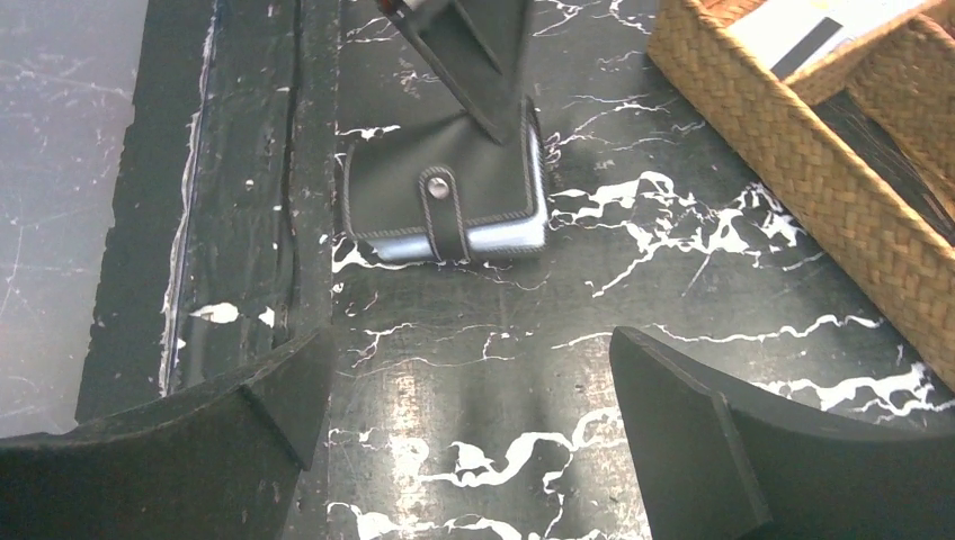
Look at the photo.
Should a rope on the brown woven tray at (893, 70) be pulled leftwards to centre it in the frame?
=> yes
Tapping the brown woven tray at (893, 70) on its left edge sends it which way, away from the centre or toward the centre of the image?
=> away from the centre
